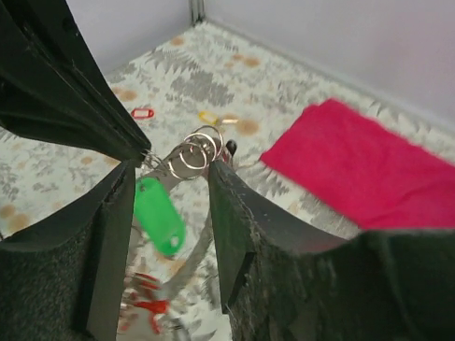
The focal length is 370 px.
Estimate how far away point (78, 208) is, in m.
0.093
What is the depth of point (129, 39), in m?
0.986
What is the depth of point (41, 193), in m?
0.657
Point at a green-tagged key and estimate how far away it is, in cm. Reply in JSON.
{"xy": [159, 219], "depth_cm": 20.0}
